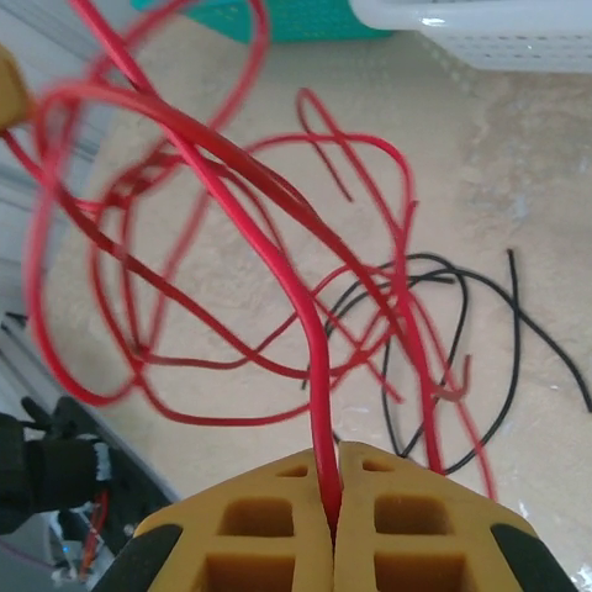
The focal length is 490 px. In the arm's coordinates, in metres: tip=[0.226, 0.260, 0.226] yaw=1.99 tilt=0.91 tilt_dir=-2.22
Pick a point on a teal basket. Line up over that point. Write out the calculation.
Teal basket: at (296, 19)
Spot straight below the gripper: (545, 452)
Error right in the image ≈ -0.139 m
Error up in the image ≈ 0.329 m
Image right, in the arm's axes = (cos(yaw), sin(yaw)) = (cos(1.99), sin(1.99)) = (-0.407, 0.913)
Image up, in the arm's axes = (-sin(yaw), cos(yaw)) = (-0.913, -0.407)
Move = error right · image right + error up · image up = -0.139 · (-0.407, 0.913) + 0.329 · (-0.913, -0.407) = (-0.244, -0.261) m
Goal = tip + move = (0.226, 0.260) + (-0.244, -0.261) = (-0.018, -0.001) m
Distance to move = √((-0.244)² + (-0.261)²) = 0.357 m
Lined up already (within 0.02 m)? 0.357 ≥ 0.02, so no
